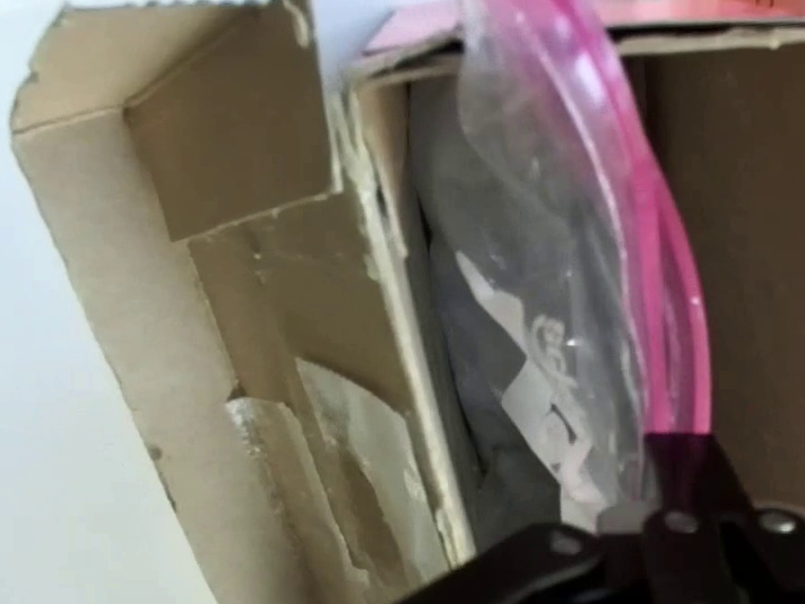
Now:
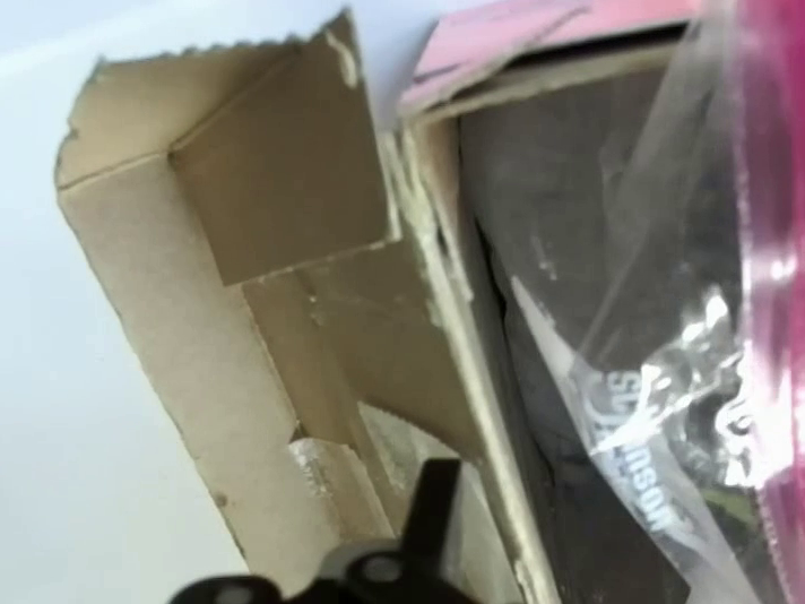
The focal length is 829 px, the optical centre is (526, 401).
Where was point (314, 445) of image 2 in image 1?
[251, 404]
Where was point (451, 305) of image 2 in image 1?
[387, 260]
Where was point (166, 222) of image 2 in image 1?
[118, 175]
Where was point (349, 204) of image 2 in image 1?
[297, 161]
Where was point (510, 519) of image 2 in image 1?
[433, 469]
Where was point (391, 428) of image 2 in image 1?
[326, 383]
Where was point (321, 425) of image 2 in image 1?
[259, 384]
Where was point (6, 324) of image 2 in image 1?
out of view
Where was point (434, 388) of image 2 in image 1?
[368, 342]
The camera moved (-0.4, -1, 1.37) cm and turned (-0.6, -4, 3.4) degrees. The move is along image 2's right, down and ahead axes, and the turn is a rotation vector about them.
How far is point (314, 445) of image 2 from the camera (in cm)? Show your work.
In image 1: (251, 404)
Lens distortion: small
Corrected for the turn = (251, 404) rotated by (0.6, 4, -3.4) degrees = (314, 410)
Disparity in y = 410 - 445 = -35 px
Pixels from centre = 410 - 401 = 9 px
Depth = (focal length * move down - pixels from centre * move ahead) / disparity = (829 * (-1) - 9 * 1.37) / (-35) = (-829 - 12.33) / (-35) = -841.33 / (-35) = 24.0 cm
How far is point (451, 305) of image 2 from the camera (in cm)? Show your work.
In image 1: (387, 260)
Lens distortion: small
Corrected for the turn = (387, 260) rotated by (0.6, 4, -3.4) degrees = (437, 259)
Disparity in y = 259 - 305 = -46 px
Pixels from centre = 259 - 401 = -142 px
Depth = (focal length * move down - pixels from centre * move ahead) / disparity = (829 * (-1) - (-142) * 1.37) / (-46) = (-829 - (-194.54)) / (-46) = -634.46 / (-46) = 13.8 cm
